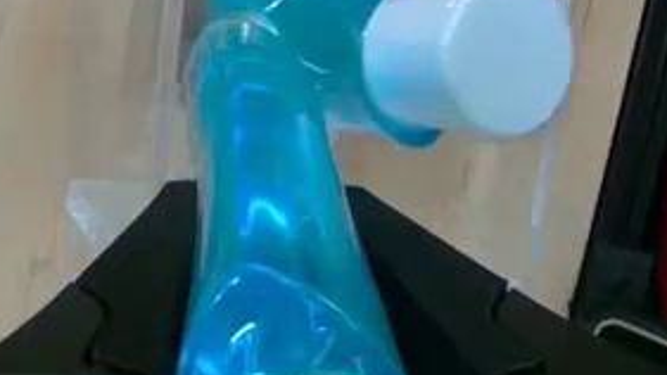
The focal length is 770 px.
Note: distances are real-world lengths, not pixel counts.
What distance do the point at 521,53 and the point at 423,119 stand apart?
1.6 centimetres

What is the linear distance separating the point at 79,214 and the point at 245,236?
110 mm

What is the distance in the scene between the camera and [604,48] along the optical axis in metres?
0.245

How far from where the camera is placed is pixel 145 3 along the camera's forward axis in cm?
17.5

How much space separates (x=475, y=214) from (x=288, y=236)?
0.161 m

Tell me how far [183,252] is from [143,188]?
10.5cm

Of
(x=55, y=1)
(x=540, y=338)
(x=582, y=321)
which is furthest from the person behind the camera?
(x=582, y=321)

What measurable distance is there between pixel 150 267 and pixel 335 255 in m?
0.019

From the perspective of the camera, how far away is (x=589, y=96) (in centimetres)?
24.6

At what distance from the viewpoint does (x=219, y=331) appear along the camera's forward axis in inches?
2.74

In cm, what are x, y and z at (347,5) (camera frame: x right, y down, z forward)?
(0.2, -2.9, 12.1)

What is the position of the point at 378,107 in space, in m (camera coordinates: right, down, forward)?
(0.006, -0.012, 0.116)

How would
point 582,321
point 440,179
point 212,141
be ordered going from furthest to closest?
point 582,321
point 440,179
point 212,141

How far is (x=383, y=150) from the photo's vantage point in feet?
0.703

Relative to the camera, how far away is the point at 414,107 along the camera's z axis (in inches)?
4.40

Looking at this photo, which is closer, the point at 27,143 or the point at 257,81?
the point at 257,81

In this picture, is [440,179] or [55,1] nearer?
[55,1]

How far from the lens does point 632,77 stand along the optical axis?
0.832ft

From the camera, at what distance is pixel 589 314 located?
0.844 ft

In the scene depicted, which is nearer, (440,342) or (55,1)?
(440,342)

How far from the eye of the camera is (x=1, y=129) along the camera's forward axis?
0.539 ft

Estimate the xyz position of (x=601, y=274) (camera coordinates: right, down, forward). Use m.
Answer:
(0.080, 0.025, 0.257)
